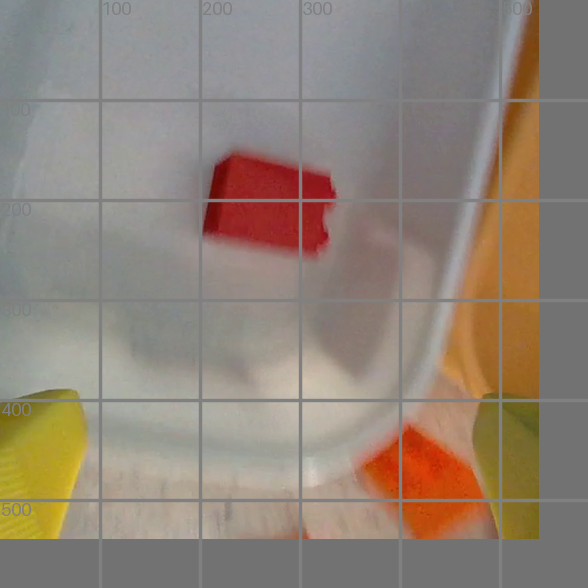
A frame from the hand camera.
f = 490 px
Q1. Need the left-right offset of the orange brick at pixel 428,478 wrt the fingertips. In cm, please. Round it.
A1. 6 centimetres right.

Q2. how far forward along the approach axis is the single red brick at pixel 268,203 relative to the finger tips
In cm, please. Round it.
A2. 9 centimetres.

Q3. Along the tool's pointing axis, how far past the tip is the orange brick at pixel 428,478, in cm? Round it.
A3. 5 centimetres.

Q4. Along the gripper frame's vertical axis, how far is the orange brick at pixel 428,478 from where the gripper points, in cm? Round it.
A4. 9 centimetres down.

